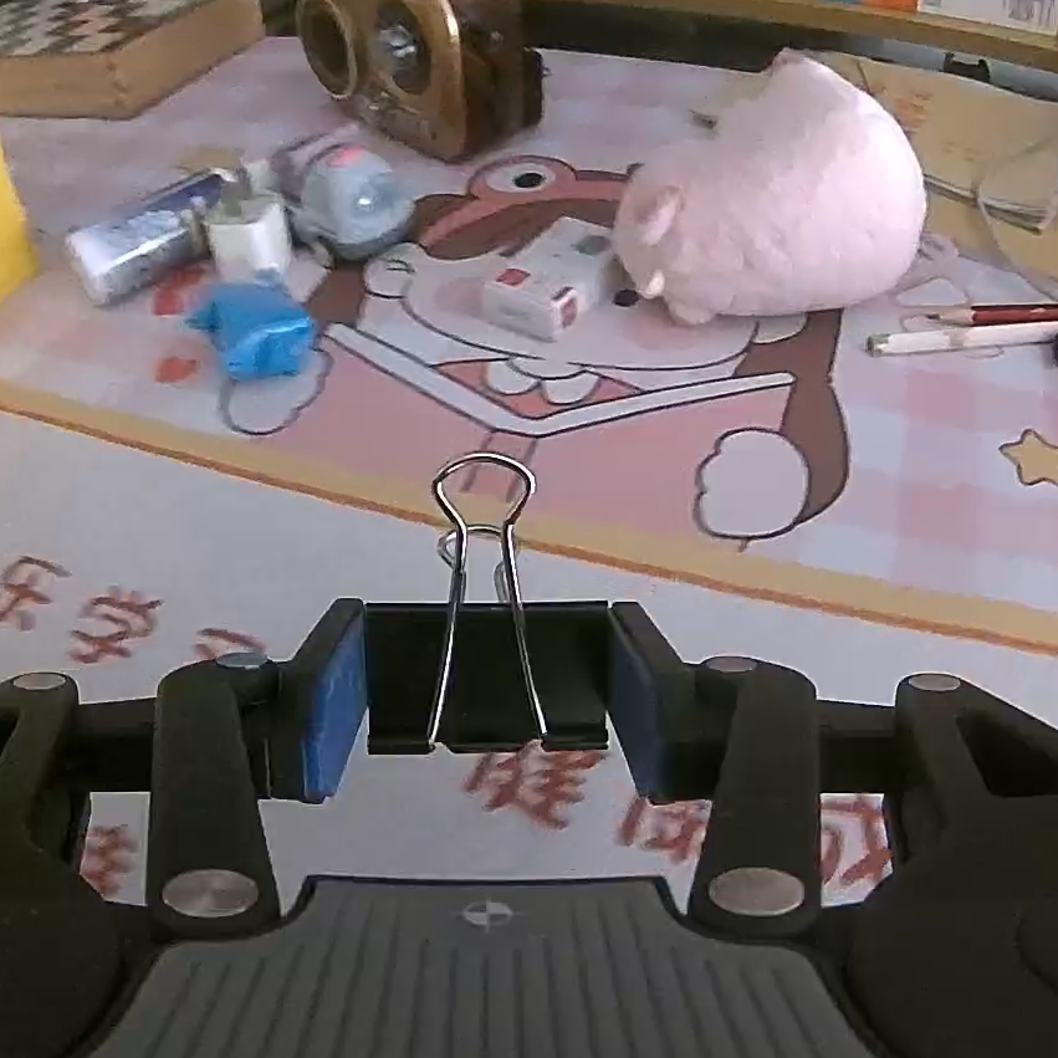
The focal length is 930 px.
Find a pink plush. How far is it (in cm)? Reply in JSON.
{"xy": [778, 199], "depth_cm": 27.2}
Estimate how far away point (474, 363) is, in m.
0.310
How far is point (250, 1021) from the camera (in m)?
0.044
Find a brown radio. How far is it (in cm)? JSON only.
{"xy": [418, 56], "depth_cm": 39.1}
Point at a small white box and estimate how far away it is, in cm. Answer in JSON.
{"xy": [548, 299], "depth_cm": 30.7}
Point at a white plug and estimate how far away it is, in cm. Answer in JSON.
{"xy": [250, 230], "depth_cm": 34.7}
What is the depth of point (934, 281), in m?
0.322
